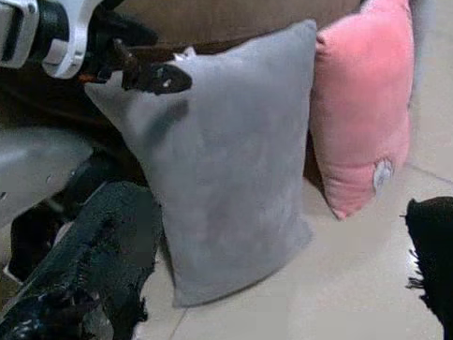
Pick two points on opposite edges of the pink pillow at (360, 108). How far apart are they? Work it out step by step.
Real size: about 37.8 cm
Edges: (355, 211), (366, 2)
Size in pixels = sqrt((366 - 355)^2 + (211 - 2)^2) = 209 px
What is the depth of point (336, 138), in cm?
63.8
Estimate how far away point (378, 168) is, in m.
0.713
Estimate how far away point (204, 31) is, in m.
0.461
